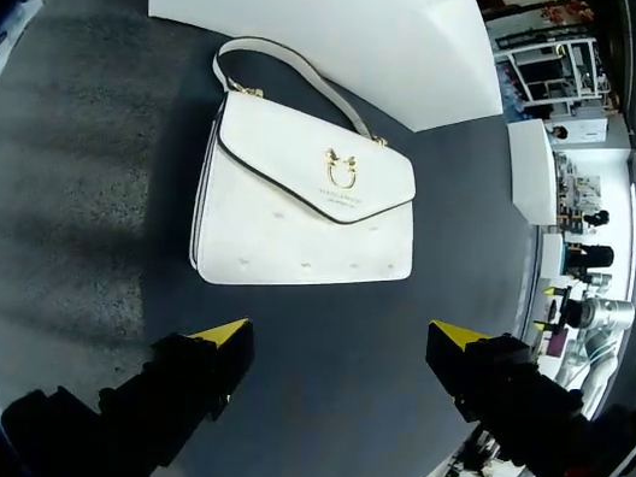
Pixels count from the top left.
Prompt: I want the depth gap: how far behind the rectangular white flap bag at (302, 210) is point (445, 88)? A rough figure will do.
Response: about 3 cm

Prompt: What's the depth of point (500, 58) in this frame? A rough figure will do.
Response: about 213 cm

Prompt: depth check: point (190, 76) beyond point (442, 135)? Yes or no?
Response: no

Prompt: How far does the camera sit from point (381, 387)? A rough figure will do.
Response: about 33 cm

Prompt: What is the direct line distance between point (453, 109) and the rectangular white flap bag at (302, 210)? A rough figure will do.
Response: about 22 cm

Prompt: Quick check: how far is point (442, 135) from point (381, 387)? A rough figure will do.
Response: about 44 cm

Prompt: Tell me the distance between the camera and point (202, 325). A rough figure will do.
Response: about 20 cm

